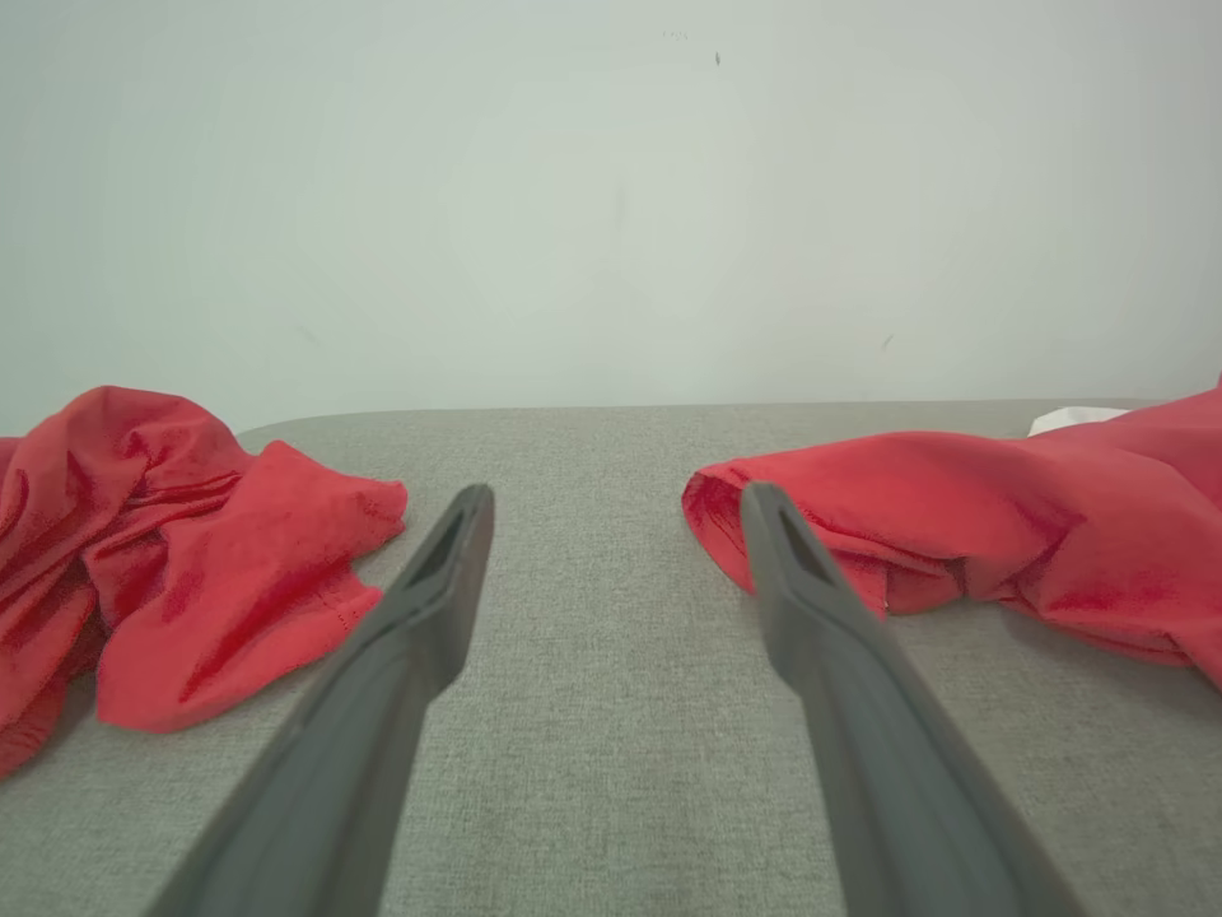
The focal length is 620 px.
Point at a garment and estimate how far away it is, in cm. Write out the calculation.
Location: (131, 549)
Opposite edges: (49, 418), (134, 728)
Size in pixels = √((134 − 49)² + (728 − 418)²) = 321 px
True size ≈ 12.2 cm
Depth = focal length × true size ÷ size in pixels = 620 × 12.2 ÷ 321 = 23.6 cm
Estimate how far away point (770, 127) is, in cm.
54.5
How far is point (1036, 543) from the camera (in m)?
0.241
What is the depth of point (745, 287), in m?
0.610
